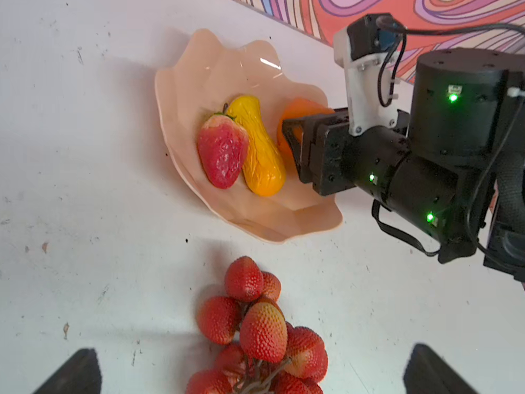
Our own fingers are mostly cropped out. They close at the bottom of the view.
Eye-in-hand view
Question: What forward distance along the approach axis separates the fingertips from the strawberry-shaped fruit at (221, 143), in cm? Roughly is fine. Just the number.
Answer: 28

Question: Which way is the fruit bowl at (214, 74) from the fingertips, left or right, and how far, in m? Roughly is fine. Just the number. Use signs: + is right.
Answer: -0.03

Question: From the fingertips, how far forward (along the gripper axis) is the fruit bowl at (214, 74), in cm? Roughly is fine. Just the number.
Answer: 37

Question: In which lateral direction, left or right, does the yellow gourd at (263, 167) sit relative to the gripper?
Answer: right

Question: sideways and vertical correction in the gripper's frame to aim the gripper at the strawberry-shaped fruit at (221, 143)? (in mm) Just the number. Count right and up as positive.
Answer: (-22, -53)

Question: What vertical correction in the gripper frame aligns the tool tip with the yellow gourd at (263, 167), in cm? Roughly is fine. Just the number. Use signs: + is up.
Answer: -9

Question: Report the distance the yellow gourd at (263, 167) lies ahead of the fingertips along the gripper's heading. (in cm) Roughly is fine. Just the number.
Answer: 29

